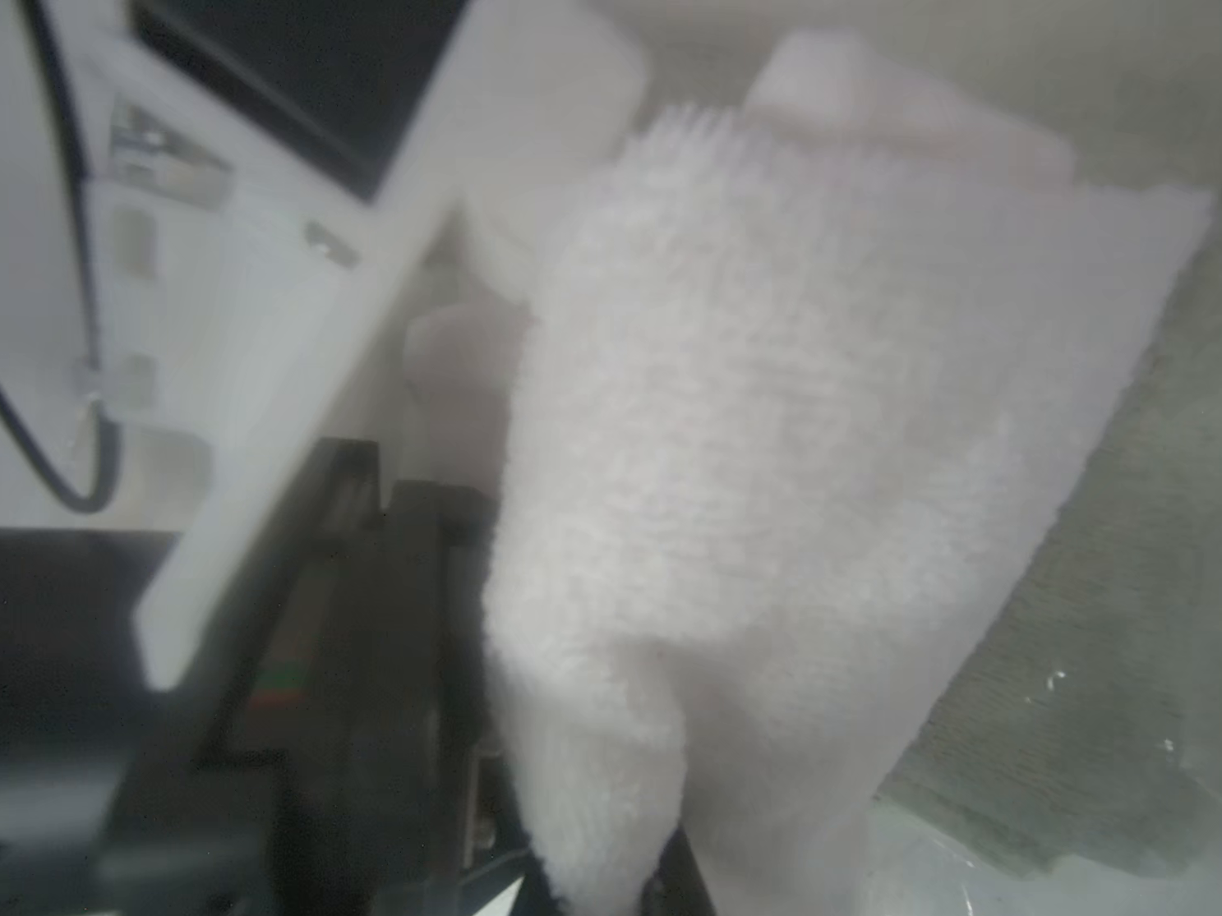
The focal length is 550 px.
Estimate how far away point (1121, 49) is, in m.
0.12
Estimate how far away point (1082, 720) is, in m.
0.12
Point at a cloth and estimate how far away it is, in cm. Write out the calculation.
Location: (839, 333)
Edge pixels: (560, 895), (921, 154)
Apparent size = sqrt((921 - 560)^2 + (895 - 154)^2) = 824 px
True size ≈ 8.1 cm
Depth = focal length * true size / apparent size = 550 * 8.1 / 824 = 5.4 cm
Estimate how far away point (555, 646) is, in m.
0.06
